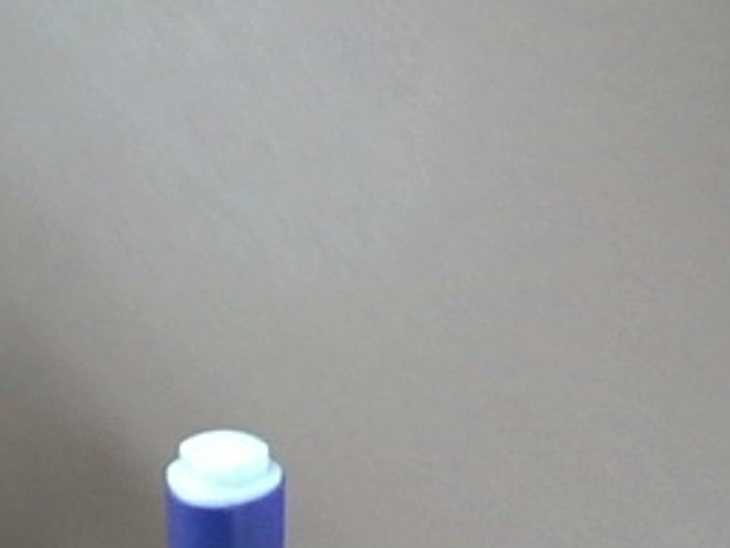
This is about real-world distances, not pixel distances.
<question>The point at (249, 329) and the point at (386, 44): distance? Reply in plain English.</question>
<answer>Straight-line distance, the point at (249, 329) to the point at (386, 44): 9.7 cm.</answer>
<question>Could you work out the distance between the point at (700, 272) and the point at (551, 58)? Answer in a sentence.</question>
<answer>The point at (700, 272) and the point at (551, 58) are 8.6 cm apart.</answer>
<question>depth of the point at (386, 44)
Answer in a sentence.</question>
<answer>The point at (386, 44) lies at roughly 34.2 cm from the camera.</answer>
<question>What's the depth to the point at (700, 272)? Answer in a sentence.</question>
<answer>The z-distance from the camera to the point at (700, 272) is 37.1 cm.</answer>
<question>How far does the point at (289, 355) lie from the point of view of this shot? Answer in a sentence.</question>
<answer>The point at (289, 355) is at a depth of 34.4 cm.</answer>
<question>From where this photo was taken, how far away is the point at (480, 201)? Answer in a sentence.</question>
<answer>Relative to the camera, the point at (480, 201) sits at a depth of 35.3 cm.</answer>
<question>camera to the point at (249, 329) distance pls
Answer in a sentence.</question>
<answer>Looking through the camera, the point at (249, 329) is about 34.0 cm away.</answer>
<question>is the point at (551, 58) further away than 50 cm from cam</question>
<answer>nope</answer>
